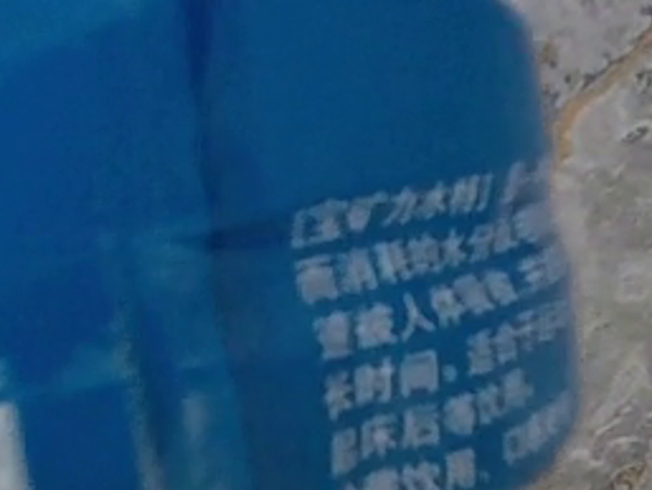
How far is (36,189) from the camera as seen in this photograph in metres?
0.037

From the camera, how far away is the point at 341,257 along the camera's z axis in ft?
0.132

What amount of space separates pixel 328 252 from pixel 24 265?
12 mm

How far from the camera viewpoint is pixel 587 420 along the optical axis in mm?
107

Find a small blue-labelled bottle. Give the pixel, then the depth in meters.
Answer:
(26, 227), 0.036 meters

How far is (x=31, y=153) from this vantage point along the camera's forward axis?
0.037 meters

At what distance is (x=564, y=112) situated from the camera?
0.105m

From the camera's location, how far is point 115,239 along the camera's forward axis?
0.036 m

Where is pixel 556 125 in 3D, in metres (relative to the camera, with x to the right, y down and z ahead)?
(0.023, -0.011, 0.105)

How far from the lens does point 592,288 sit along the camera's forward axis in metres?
0.107

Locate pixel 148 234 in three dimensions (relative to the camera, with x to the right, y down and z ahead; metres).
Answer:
(-0.007, 0.000, 0.037)

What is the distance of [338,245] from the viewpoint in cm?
4.0
